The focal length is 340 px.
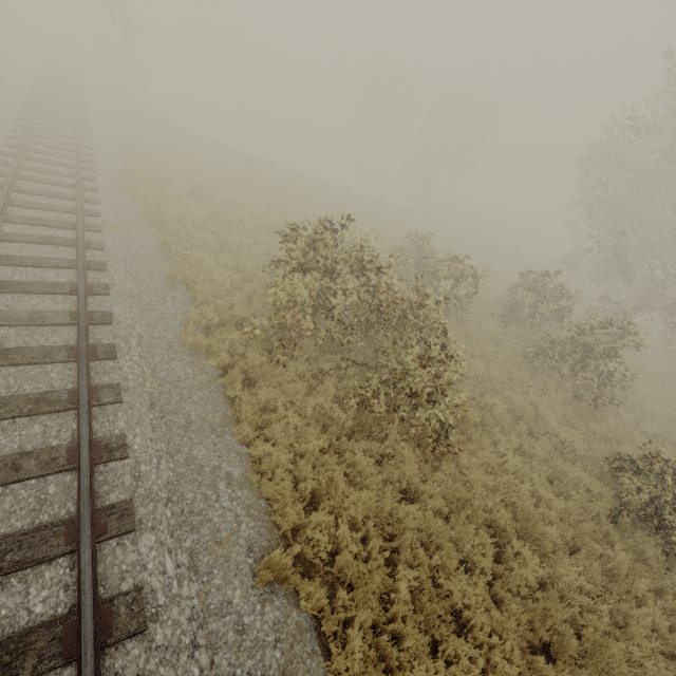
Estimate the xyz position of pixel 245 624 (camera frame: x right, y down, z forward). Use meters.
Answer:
(-1.06, 3.28, 3.86)

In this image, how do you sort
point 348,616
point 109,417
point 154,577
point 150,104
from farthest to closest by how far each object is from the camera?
point 150,104, point 109,417, point 348,616, point 154,577

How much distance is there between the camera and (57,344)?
5828 millimetres

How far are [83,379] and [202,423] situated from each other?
6.15 feet

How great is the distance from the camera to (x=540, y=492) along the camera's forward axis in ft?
24.4

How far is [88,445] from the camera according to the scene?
14.6 feet

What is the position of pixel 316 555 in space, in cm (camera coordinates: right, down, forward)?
(-32, 320, 498)

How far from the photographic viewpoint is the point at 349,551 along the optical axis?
17.1 feet

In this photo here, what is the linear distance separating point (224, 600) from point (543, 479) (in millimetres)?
7325

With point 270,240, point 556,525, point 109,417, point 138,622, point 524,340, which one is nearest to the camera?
point 138,622

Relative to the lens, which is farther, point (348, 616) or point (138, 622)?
point (348, 616)

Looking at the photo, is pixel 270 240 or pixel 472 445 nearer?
pixel 472 445

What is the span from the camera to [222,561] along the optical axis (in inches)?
168

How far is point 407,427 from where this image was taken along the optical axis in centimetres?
771

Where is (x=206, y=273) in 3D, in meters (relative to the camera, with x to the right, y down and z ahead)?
(-3.97, -1.96, 10.20)

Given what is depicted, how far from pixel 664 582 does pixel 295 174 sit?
2652 centimetres

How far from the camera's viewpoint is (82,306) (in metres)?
6.42

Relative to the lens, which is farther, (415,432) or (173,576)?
(415,432)
